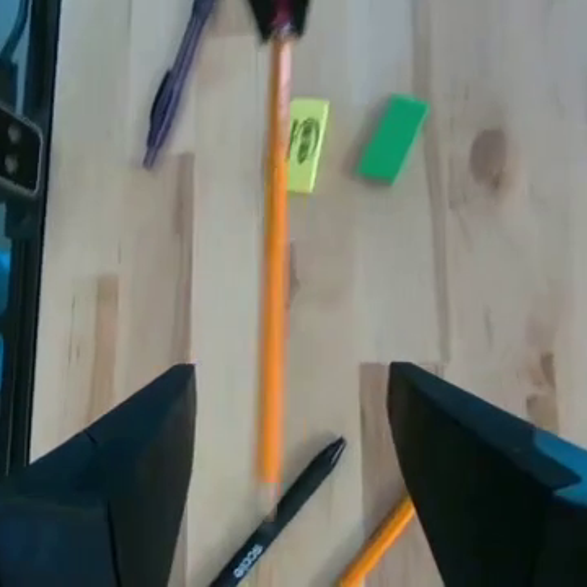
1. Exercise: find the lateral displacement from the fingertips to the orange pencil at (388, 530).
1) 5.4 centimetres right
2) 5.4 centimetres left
1)
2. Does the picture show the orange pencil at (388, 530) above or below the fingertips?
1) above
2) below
2)
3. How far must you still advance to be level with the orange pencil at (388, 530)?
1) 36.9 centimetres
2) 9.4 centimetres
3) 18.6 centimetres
2)
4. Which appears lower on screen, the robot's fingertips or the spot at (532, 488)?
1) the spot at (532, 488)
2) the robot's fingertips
1)
